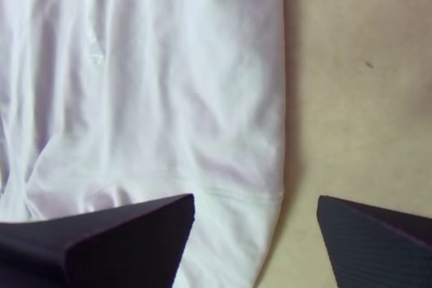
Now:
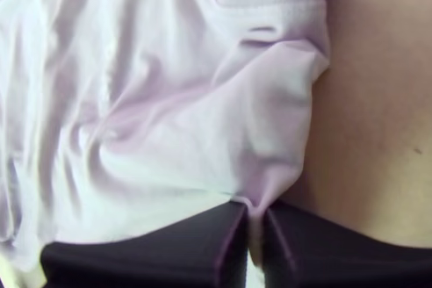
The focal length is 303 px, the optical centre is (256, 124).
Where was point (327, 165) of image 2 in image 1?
[287, 78]
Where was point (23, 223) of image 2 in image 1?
[10, 178]
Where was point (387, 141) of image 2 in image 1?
[340, 56]
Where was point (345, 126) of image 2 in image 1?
[302, 42]
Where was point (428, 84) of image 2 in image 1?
[377, 6]
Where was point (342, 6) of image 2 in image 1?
out of view
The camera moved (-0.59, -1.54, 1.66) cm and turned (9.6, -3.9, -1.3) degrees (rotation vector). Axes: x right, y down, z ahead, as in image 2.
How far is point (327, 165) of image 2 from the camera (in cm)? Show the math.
Match in image 1: (287, 78)
Lens distortion: small
Corrected for the turn = (287, 78) rotated by (-9.6, 3.9, 1.3) degrees = (308, 130)
Shift in y = 130 - 165 = -35 px
Pixels from centre = 130 - 124 = 6 px
Depth = (focal length * move down - pixels from centre * move ahead) / shift = (303 * (-1.54) - 6 * 1.66) / (-35) = (-466.62 - 9.96) / (-35) = -476.58 / (-35) = 13.6 cm
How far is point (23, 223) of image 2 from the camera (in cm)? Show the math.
Match in image 1: (10, 178)
Lens distortion: too large to triangulate
Estimated depth ≈ 28.0 cm
